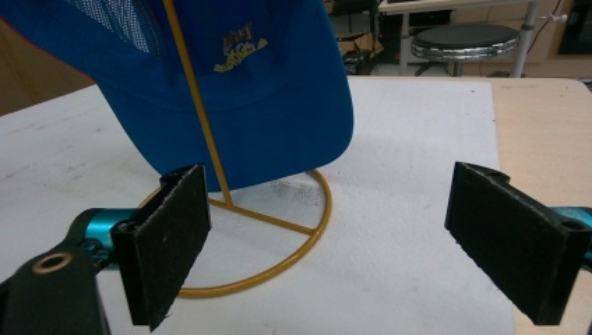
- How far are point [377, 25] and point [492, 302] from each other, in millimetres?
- Somewhere around 3017 millimetres.
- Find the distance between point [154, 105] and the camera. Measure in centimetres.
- Somewhere near 20.3 centimetres.
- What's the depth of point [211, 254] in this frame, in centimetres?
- About 20.1 centimetres from the camera.
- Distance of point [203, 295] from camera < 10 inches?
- yes
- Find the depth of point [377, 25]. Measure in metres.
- I'd say 2.762 metres.
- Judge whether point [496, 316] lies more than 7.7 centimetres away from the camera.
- yes
